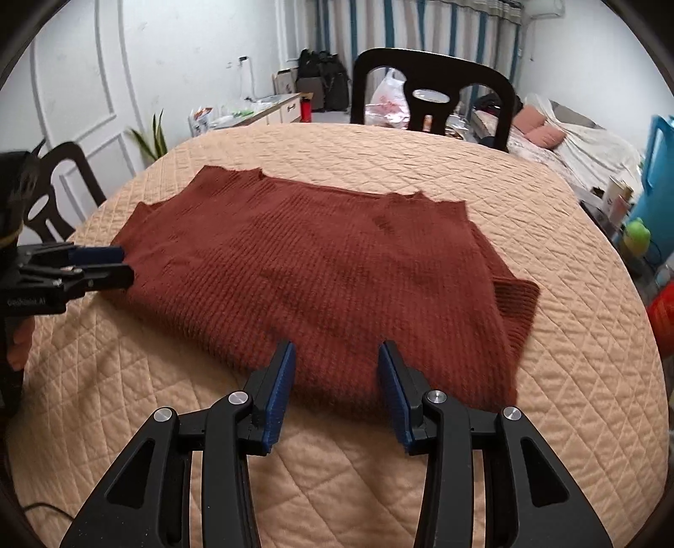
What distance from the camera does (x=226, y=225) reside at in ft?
0.66

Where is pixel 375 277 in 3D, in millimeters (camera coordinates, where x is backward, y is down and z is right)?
(-161, -4, 26)

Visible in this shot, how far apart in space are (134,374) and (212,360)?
0.07m

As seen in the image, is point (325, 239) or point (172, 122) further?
point (172, 122)

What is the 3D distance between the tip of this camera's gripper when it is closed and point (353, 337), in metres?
0.01

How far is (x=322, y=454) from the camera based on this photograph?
0.11 meters

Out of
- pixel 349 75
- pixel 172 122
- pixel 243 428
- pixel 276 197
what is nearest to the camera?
pixel 243 428

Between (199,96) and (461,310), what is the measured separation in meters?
2.23

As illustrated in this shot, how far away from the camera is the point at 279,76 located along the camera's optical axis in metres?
2.35

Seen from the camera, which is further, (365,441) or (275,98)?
(275,98)

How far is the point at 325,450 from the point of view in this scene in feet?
0.37

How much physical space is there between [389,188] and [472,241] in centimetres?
12.6

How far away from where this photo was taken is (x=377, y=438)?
0.12 meters

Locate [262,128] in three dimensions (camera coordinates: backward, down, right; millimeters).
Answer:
(-450, -317, -149)

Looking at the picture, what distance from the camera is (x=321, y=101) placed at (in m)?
2.98

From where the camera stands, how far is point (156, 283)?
154 millimetres

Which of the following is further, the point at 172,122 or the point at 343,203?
the point at 172,122

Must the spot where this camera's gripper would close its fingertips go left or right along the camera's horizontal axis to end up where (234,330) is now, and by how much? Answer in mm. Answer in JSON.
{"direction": "left", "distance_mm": 57}

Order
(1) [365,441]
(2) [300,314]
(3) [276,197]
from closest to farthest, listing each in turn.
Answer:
(1) [365,441] → (2) [300,314] → (3) [276,197]

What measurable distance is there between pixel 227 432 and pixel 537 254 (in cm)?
27.9

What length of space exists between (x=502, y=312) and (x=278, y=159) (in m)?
0.33

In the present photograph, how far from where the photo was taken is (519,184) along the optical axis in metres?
0.29

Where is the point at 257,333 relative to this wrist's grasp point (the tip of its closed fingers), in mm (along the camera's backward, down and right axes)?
(-7, -9, -43)

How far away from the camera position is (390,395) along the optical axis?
0.09m

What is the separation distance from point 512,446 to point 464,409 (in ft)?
0.07

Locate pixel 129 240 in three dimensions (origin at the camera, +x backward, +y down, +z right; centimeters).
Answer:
(-19.4, -4.3, -20.2)

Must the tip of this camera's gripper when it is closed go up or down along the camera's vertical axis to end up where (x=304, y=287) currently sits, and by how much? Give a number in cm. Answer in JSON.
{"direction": "up", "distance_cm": 3.4}
